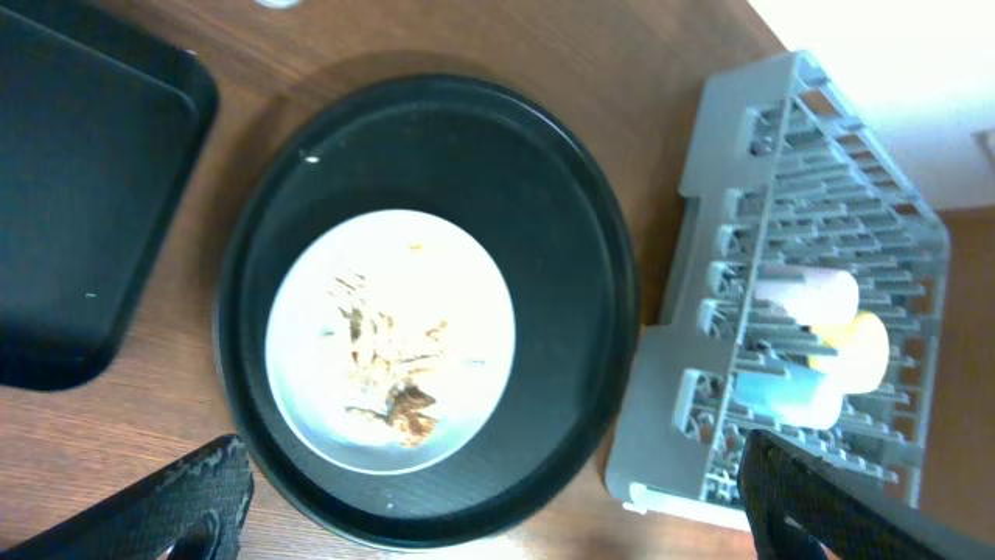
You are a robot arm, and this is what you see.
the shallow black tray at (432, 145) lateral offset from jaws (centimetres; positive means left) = +5.2
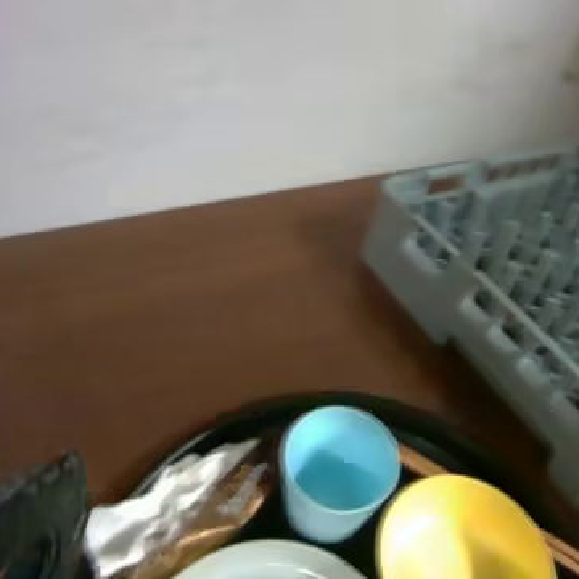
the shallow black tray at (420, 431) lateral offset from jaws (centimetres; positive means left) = -6.6
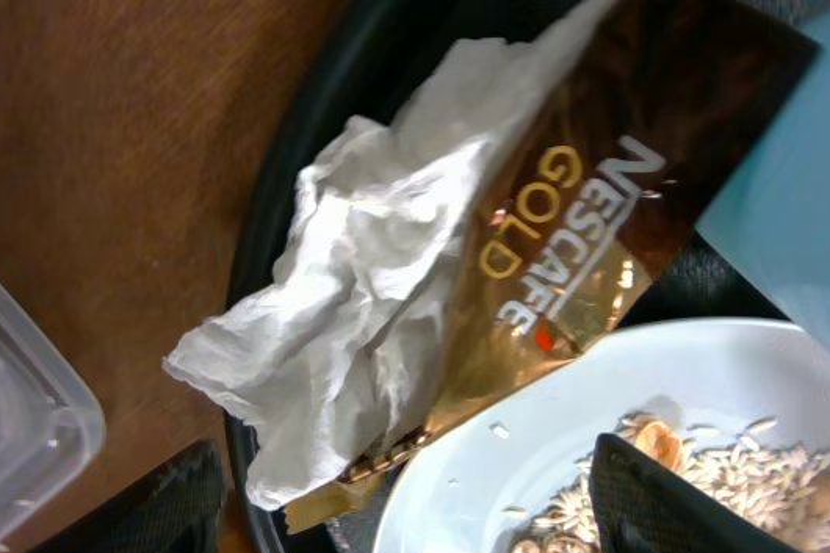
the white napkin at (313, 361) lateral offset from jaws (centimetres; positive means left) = +2.4
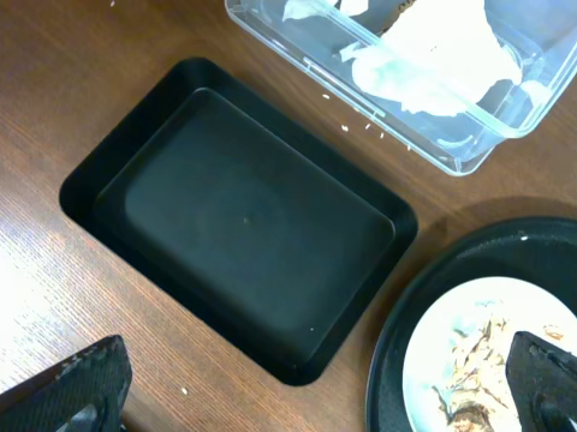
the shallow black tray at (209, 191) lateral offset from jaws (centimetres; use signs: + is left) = +10.9
